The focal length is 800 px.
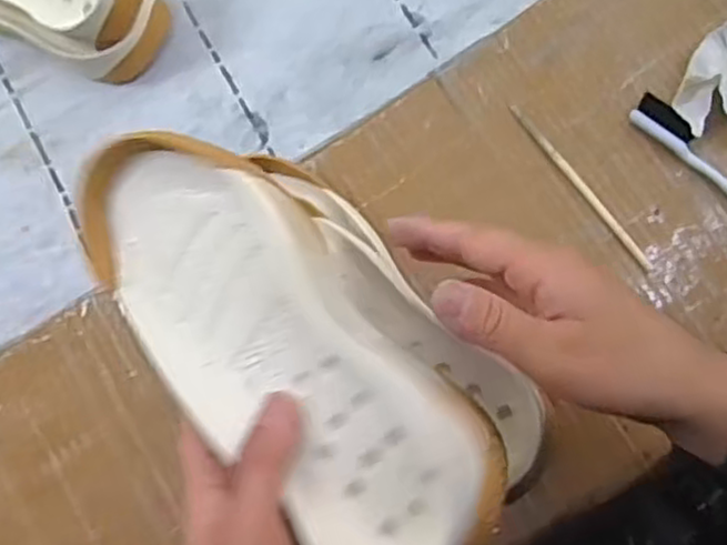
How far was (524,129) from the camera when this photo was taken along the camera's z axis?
1.531ft

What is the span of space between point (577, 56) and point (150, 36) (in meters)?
0.280

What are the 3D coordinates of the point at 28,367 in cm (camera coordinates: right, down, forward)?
(-18.1, 5.1, 48.1)

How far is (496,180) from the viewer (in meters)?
0.463

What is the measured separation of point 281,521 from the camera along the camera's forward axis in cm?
30.6

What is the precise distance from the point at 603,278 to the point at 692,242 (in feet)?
0.581

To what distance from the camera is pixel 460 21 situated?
52.1 centimetres

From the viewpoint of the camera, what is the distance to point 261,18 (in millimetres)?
542

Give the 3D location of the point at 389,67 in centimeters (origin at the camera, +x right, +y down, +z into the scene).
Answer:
(2.0, -13.6, 52.3)

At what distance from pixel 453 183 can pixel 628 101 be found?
0.386 ft

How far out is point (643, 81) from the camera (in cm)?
46.0

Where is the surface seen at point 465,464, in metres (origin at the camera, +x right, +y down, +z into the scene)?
(0.038, 0.067, 0.282)

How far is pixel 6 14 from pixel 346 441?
0.397 m

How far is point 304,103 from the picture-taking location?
525 mm

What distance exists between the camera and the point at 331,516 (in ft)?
0.998

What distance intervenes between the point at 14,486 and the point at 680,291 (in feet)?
1.247

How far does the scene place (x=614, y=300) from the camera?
0.955ft
